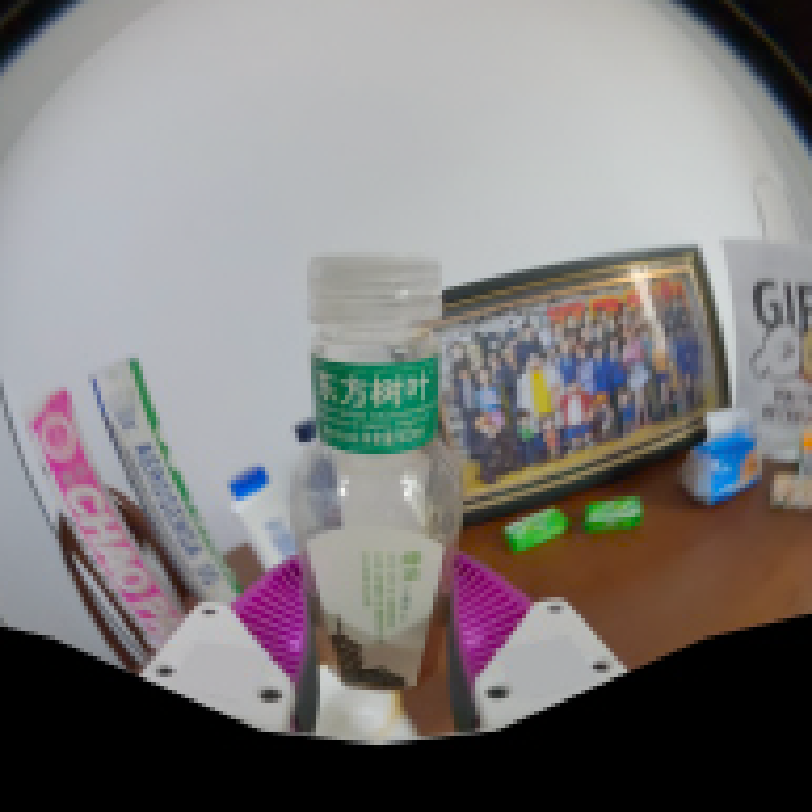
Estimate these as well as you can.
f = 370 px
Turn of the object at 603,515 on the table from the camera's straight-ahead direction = 61°
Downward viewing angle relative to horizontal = 14°
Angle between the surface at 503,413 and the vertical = 11°
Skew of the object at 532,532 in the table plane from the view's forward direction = 86°
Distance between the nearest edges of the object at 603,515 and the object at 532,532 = 3.0 cm
